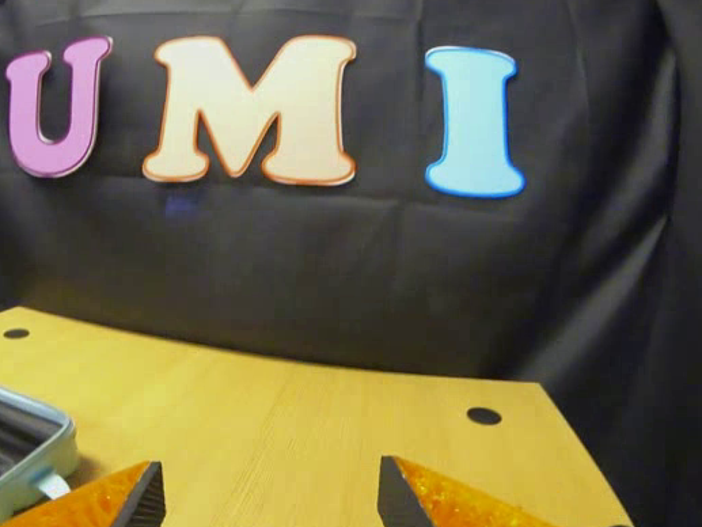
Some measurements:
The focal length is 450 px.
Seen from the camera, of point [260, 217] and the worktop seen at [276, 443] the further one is point [260, 217].
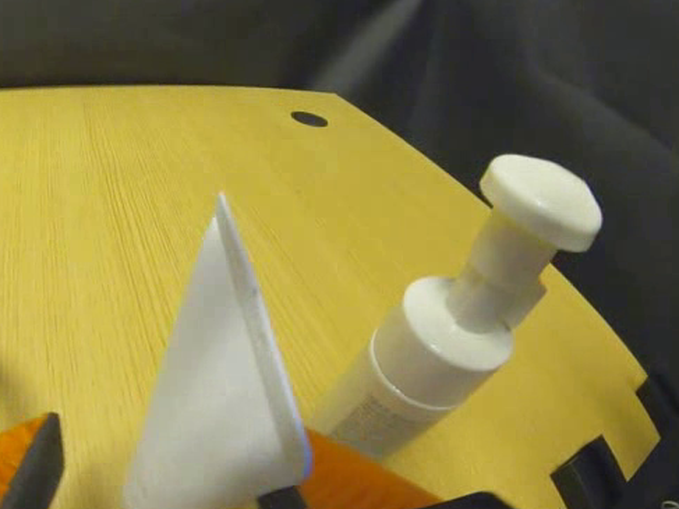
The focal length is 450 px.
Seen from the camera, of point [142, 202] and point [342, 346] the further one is point [142, 202].
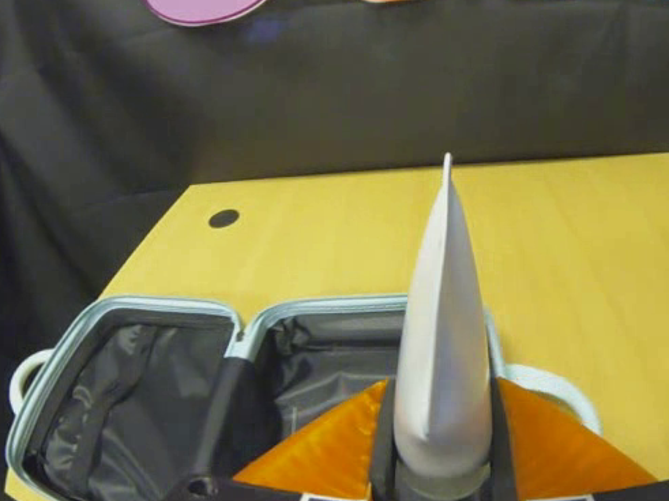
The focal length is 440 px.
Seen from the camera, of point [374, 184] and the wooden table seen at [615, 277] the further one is point [374, 184].
